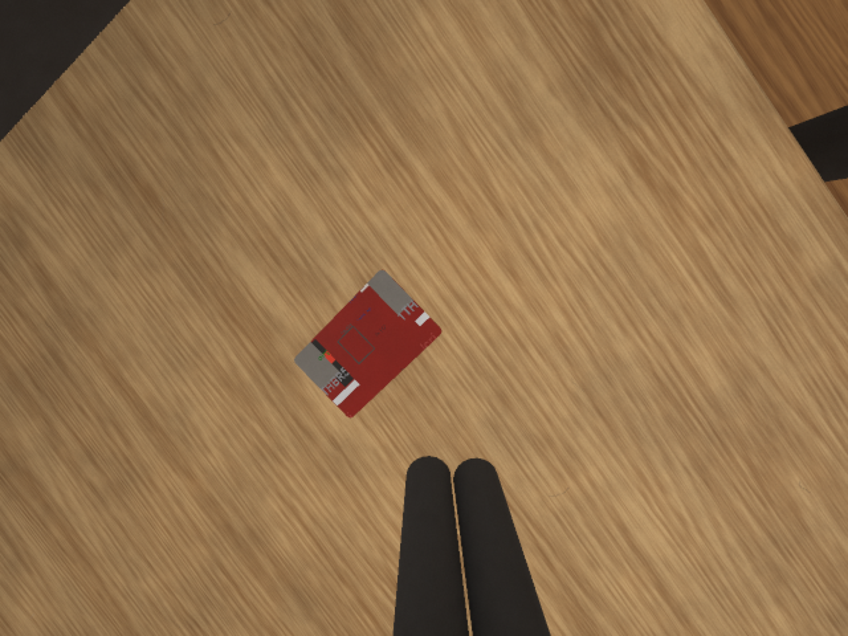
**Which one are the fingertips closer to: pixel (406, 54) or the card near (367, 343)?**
The card near (367, 343) is closer.

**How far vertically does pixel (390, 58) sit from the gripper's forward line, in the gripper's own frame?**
Estimate: 7 in up.

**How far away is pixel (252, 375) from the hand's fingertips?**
9 in from the fingertips.

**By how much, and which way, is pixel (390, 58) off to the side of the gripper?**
Probably 1 in to the left.

